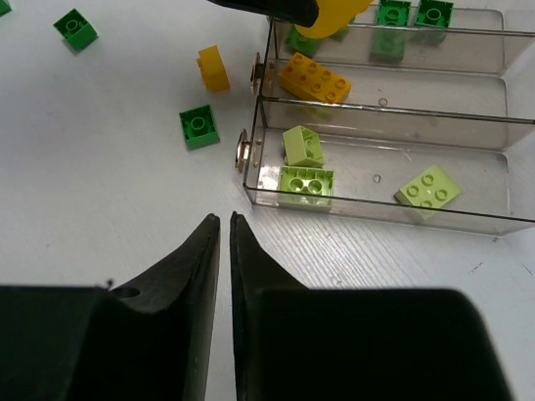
how much to nudge the hand left or right for the dark green brick at pixel (75,28)
(Unit: centimetres)
left 18.0 cm
Range to the dark green brick at pixel (75,28) (centimetres)?
42.1 cm
